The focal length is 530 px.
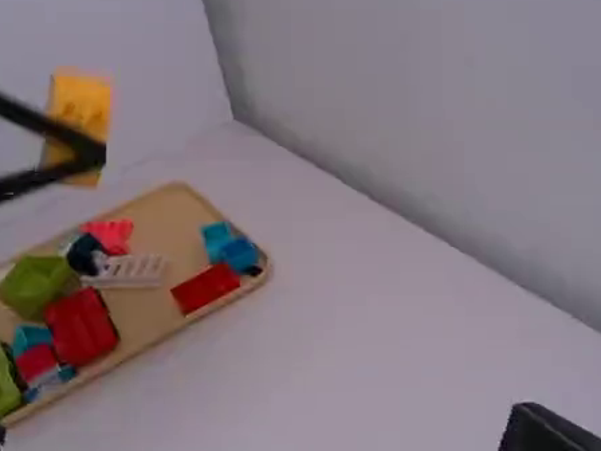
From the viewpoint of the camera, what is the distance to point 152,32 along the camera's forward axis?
76.8 centimetres

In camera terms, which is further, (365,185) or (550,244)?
(365,185)

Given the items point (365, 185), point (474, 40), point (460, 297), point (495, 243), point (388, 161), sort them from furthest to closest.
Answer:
point (365, 185) > point (388, 161) > point (495, 243) > point (460, 297) > point (474, 40)

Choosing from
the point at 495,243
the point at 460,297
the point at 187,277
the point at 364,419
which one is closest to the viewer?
the point at 364,419

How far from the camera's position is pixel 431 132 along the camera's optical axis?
54.2 cm

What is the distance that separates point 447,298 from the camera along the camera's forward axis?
498 millimetres

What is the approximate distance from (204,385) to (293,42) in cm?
44.4

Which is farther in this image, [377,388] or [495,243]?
[495,243]

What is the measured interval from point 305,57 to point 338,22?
3.65 inches

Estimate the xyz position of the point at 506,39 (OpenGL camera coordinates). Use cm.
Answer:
(15.9, 14.4, -42.9)

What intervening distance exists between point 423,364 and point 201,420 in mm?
189

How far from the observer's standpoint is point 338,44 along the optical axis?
0.603m

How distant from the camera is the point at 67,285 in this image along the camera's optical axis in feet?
1.842

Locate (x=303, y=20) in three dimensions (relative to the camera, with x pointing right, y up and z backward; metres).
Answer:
(0.003, 0.244, -0.638)

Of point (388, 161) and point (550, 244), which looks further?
point (388, 161)

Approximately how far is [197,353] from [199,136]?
0.478 metres

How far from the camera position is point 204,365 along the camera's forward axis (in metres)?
0.472

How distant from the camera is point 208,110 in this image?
34.23 inches

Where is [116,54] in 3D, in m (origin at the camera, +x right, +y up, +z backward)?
(-0.268, 0.248, -0.749)

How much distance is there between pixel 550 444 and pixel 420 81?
480 millimetres

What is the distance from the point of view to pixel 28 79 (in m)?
0.695

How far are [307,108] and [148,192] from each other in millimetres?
249

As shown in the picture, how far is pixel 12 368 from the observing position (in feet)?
1.545
